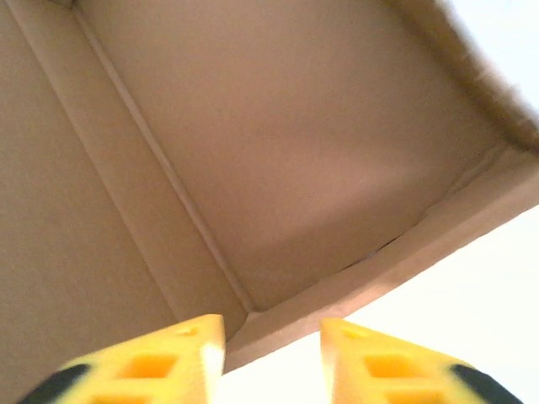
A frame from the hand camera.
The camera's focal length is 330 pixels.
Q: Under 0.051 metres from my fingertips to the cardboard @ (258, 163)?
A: No.
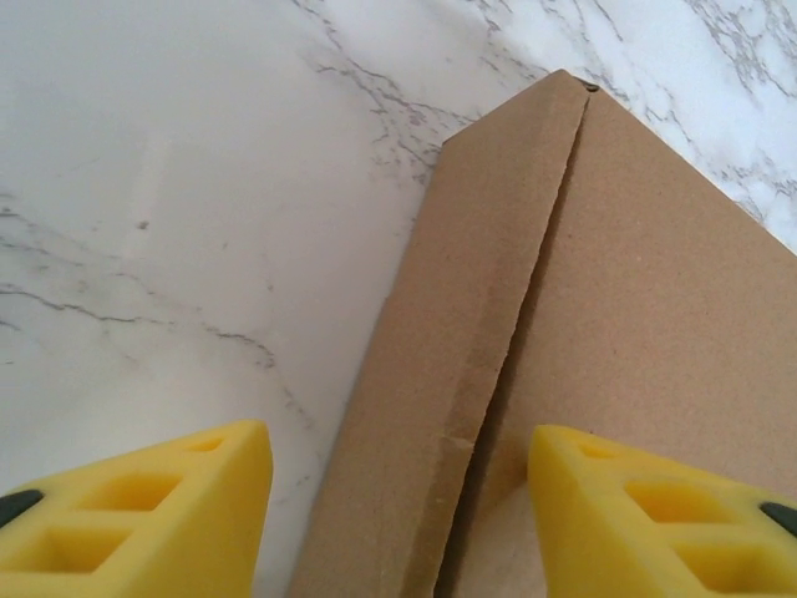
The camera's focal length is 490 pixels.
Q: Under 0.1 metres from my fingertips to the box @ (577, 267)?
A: Yes.
